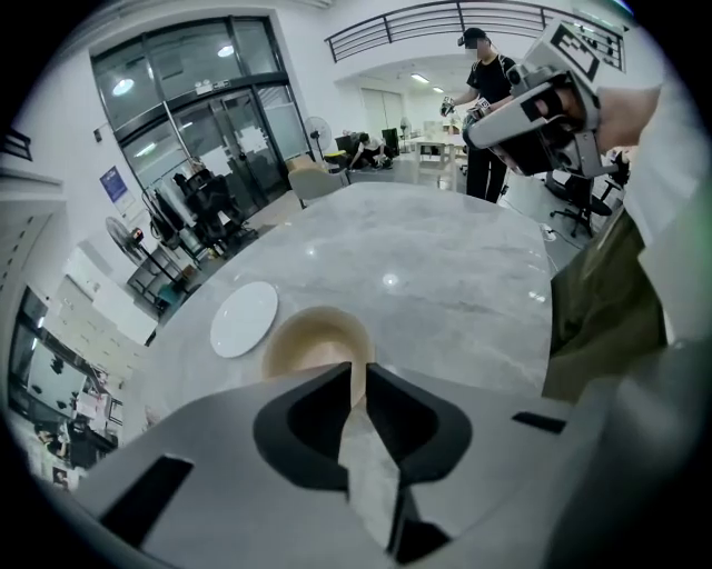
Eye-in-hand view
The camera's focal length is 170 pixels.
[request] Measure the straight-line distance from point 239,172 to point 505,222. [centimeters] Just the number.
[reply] 392.4
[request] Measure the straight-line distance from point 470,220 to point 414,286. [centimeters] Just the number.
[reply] 24.2
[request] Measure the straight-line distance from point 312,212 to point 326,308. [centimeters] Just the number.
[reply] 40.7
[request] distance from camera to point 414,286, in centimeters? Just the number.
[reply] 24.9
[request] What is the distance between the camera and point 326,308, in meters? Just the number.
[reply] 0.191
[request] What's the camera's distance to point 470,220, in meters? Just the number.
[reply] 0.333
